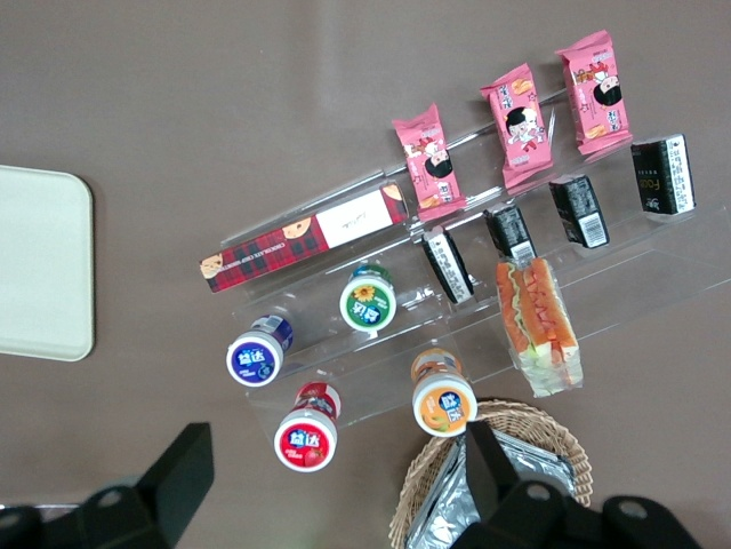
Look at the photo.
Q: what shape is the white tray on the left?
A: It looks like a rectangle with rounded corners, cut off by the photo's edge.
Q: In the actual world, point (635,275) is how far from the cookie box at (303,238)? (in millimeters) Just the number.
A: 436
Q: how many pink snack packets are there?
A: three
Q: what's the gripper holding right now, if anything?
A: nothing, it's empty
Q: Estimate how far from the lens the cookie box at (303,238) is. (in millimeters) Just the number.
A: 477
Q: What is the depth value of point (555,285)? (in millimeters) Just the number.
A: 395
